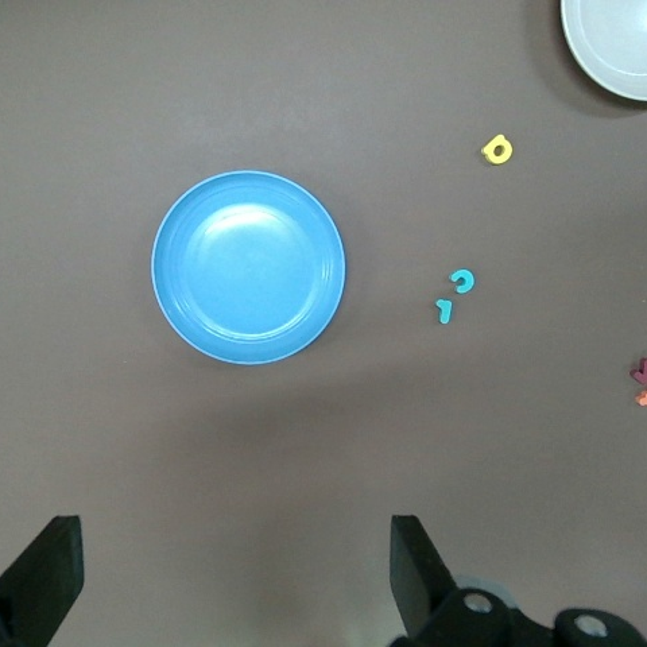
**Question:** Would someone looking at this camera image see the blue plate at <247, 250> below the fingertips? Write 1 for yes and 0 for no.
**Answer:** 0

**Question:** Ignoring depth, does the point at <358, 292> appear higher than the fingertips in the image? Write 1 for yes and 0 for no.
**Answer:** 1

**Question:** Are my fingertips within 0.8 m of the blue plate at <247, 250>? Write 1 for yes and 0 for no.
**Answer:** 1

